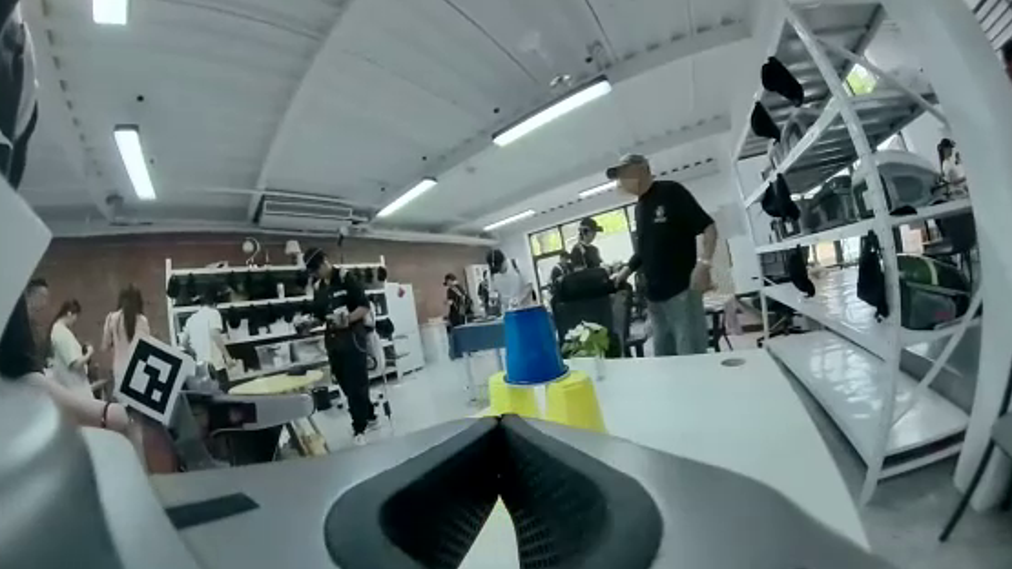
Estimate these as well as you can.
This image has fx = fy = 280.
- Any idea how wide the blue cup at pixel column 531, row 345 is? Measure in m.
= 0.054
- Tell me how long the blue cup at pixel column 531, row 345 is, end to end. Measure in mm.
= 78
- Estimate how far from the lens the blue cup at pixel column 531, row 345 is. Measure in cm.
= 27.9
